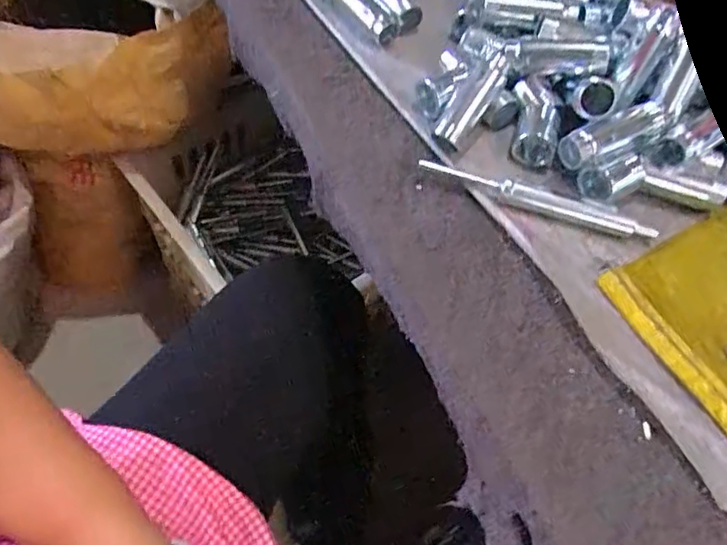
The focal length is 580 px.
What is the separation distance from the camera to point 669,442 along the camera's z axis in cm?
30.8

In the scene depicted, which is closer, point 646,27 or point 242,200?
point 646,27

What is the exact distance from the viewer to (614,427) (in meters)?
0.311

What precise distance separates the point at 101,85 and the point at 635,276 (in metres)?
0.570

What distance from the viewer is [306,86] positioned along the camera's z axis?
1.456 feet

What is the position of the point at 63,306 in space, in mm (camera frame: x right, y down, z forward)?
(-512, 59, 992)

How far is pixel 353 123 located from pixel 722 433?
30.1 cm

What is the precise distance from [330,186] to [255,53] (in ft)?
0.496

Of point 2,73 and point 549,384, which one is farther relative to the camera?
point 2,73

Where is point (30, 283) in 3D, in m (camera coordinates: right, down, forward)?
(-0.540, 0.017, 0.942)

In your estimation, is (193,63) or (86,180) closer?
(193,63)

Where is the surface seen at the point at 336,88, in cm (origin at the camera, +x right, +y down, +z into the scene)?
(-2.0, -13.9, 43.8)

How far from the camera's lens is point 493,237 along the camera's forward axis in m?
0.371

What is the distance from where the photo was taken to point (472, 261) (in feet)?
1.187

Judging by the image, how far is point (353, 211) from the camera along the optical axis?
394 mm

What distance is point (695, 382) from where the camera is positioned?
32.2cm

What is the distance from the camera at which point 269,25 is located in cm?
49.0

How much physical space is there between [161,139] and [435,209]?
1.521ft

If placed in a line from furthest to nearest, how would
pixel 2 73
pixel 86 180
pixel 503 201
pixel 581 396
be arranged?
pixel 86 180 > pixel 2 73 > pixel 503 201 > pixel 581 396

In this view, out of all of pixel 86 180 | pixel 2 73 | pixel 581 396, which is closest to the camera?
pixel 581 396

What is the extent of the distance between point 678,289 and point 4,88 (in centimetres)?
67.4

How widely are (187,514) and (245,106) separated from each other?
499mm

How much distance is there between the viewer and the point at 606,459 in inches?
11.88
